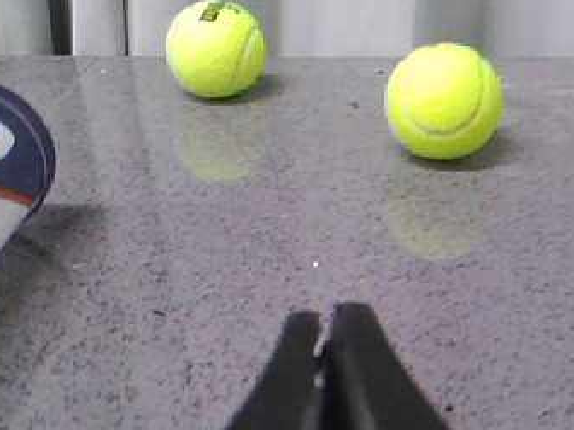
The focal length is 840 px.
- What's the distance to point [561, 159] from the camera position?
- 0.483 m.
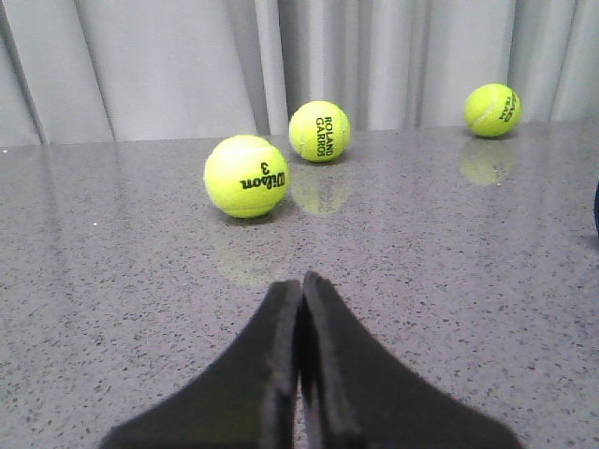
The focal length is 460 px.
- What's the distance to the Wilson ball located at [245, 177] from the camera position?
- 0.346 m.
